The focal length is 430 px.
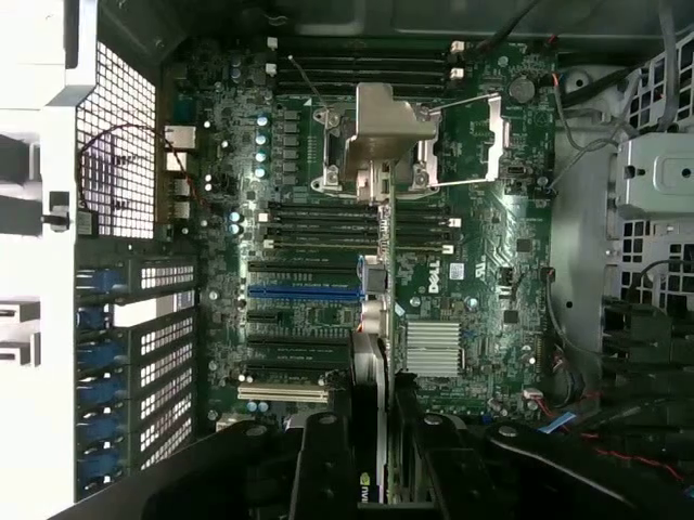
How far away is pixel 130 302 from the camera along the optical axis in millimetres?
248

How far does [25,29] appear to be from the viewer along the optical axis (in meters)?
0.370

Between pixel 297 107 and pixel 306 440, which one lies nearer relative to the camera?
pixel 306 440

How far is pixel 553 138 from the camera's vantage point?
342mm

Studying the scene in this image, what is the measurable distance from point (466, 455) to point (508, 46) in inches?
13.70

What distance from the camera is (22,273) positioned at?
374 mm

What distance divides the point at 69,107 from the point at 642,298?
39.4 cm

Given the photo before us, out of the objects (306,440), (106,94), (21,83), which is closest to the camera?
(306,440)

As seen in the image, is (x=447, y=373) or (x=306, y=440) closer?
(x=306, y=440)

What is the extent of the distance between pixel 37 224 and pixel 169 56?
19.0 centimetres

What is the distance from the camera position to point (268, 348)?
353 mm

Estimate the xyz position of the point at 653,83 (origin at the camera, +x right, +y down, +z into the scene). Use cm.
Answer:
(23.6, -14.0, 32.5)

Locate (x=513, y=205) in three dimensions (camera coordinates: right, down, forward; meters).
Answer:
(0.135, -0.048, 0.344)

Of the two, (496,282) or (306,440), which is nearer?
(306,440)

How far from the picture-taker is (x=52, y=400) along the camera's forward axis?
0.204 metres

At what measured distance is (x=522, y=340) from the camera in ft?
1.139

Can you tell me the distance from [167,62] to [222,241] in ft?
0.467

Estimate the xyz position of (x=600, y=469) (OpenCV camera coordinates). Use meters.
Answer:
(0.051, 0.041, 0.085)

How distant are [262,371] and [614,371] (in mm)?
271

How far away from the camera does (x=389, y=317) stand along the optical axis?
0.485ft

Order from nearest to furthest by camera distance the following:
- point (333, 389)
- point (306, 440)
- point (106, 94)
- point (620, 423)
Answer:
point (306, 440) → point (333, 389) → point (106, 94) → point (620, 423)

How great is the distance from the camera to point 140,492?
0.251 feet

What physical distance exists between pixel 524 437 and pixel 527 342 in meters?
0.270
